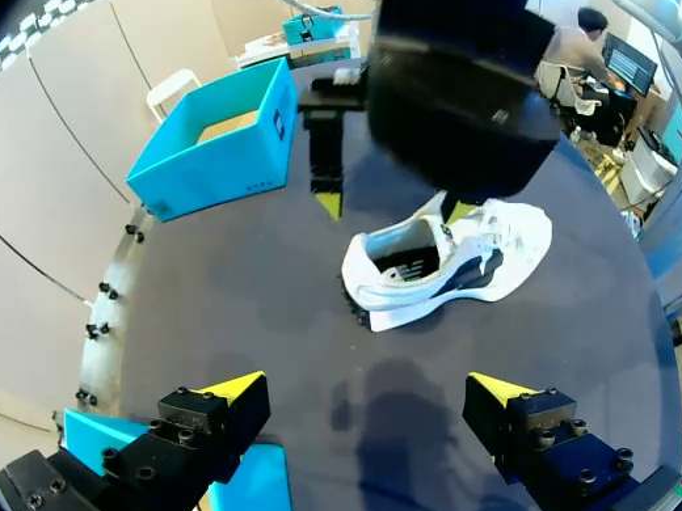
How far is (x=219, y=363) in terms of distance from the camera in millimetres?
334

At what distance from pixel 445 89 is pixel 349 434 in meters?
0.317

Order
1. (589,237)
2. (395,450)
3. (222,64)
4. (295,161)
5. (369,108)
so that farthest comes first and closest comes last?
(222,64) → (295,161) → (589,237) → (395,450) → (369,108)

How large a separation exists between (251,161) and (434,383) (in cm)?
42.0

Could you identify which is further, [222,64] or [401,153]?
[222,64]

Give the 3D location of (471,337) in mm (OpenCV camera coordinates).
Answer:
(154, 97, 293)

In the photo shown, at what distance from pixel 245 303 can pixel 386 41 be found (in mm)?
362

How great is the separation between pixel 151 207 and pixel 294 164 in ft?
1.030

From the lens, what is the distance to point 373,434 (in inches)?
10.17

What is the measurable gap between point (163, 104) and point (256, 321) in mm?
2560

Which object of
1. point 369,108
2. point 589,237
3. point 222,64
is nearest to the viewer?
point 369,108

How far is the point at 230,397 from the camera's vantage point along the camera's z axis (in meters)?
0.076

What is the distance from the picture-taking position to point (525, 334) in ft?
0.911

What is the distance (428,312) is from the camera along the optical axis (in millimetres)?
315

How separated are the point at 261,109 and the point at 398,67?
395mm

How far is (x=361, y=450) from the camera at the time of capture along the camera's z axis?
0.822 feet

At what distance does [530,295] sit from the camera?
0.988 ft

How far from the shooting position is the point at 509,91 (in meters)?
0.070

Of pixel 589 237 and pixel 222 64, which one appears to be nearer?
pixel 589 237

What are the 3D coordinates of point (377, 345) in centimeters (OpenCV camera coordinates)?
(4.1, 10.5, 31.2)

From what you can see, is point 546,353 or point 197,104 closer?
point 546,353

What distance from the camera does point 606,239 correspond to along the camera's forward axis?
311mm

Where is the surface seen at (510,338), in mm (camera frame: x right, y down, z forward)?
(205, 100, 280)
